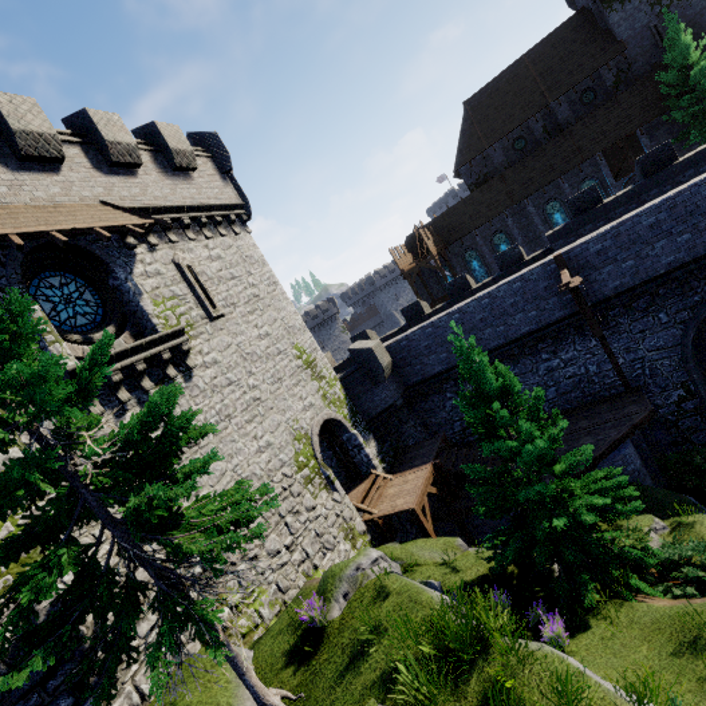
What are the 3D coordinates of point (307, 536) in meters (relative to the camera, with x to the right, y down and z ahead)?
(-1.58, 6.25, 14.08)

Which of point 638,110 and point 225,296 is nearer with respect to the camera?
point 225,296

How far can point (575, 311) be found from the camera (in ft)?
64.1

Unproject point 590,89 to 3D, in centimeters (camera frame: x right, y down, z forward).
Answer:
(2027, -2263, 4023)

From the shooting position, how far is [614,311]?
1956 centimetres

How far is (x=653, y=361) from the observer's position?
19620mm

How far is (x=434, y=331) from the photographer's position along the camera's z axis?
72.5 feet

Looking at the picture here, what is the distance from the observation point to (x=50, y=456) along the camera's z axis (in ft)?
19.9

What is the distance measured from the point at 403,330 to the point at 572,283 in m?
11.4

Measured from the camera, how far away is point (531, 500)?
10810mm

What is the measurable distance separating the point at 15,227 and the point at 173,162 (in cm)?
808

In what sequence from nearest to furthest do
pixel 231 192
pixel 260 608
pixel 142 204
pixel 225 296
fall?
pixel 260 608 < pixel 142 204 < pixel 225 296 < pixel 231 192

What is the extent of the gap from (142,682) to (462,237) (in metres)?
43.3

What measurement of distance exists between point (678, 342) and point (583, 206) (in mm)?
7688

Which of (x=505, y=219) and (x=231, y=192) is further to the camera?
(x=505, y=219)

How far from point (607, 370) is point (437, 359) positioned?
24.7 feet

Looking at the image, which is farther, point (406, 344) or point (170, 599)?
point (406, 344)

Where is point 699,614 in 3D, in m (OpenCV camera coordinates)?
(6.92, 5.27, 8.77)

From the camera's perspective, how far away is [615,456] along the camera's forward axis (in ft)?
54.9

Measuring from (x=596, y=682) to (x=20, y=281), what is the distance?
46.5 ft

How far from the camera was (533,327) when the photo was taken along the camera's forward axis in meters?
20.4

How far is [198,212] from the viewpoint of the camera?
17388 mm

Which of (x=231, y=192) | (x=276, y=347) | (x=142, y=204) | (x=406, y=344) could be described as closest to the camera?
(x=142, y=204)
